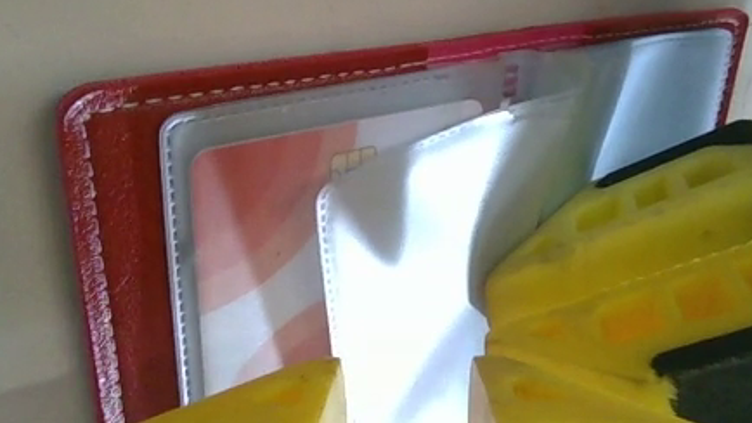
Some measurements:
TCP correction for the card at (253,189) (cm; use signs: + is right and up): [-2.4, +1.9]
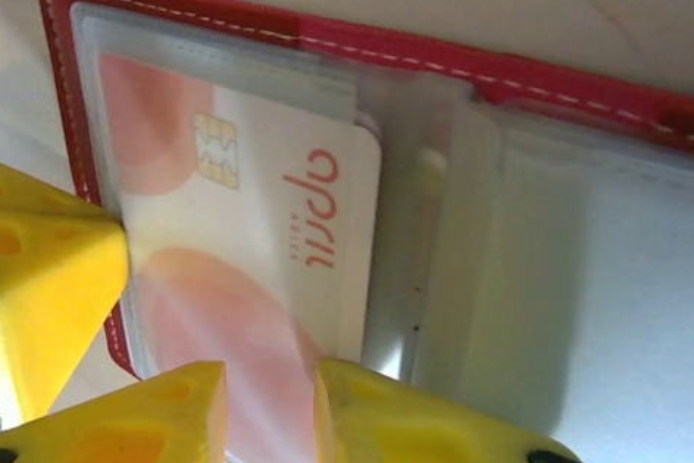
TCP correction for the card holder at (552,218) (cm; use signs: + is right and up): [+3.1, +4.0]
